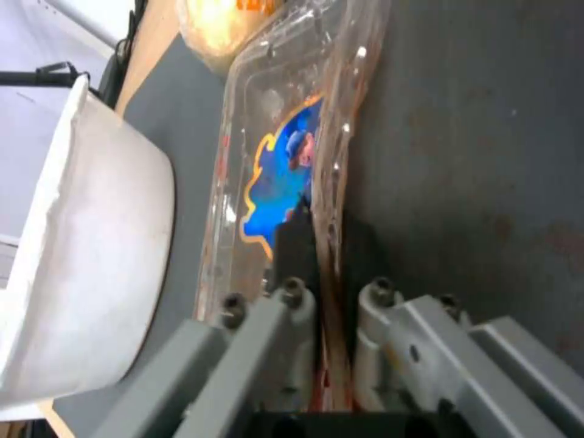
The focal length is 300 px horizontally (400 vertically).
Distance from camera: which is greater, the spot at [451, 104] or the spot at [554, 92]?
The spot at [451, 104].
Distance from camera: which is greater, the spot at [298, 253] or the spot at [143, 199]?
The spot at [143, 199].
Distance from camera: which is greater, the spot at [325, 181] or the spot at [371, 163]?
The spot at [371, 163].
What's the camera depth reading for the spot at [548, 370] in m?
0.063 m.
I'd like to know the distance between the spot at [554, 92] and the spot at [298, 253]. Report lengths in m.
0.098 m.
